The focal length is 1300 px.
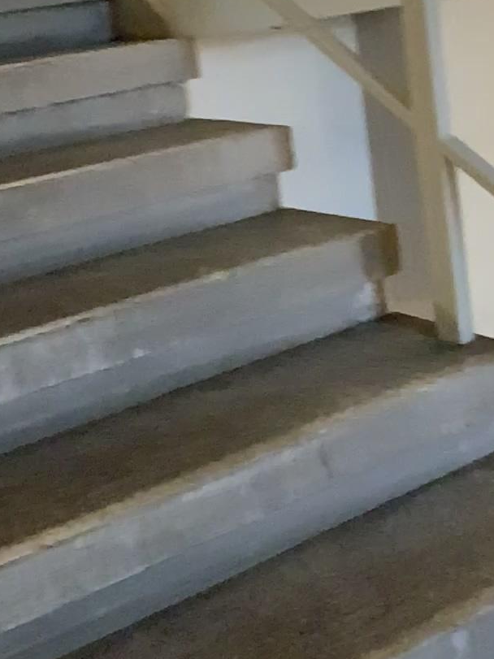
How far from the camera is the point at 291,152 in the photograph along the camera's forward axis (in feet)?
10.9

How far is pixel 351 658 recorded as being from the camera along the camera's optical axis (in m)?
1.57

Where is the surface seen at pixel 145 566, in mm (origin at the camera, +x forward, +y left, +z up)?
(1690, 126, -292)

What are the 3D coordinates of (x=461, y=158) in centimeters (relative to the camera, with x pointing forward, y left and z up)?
(177, -30, 23)

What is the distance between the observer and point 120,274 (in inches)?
83.1

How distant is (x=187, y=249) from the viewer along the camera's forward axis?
2220 mm

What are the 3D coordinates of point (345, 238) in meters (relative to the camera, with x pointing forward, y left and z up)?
(2.19, -0.17, 0.15)

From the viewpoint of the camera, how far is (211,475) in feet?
5.63

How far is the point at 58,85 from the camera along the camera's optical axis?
7.80ft

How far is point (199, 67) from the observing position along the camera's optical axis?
2.99 metres

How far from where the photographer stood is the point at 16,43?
2643mm

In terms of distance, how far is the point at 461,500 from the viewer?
191cm
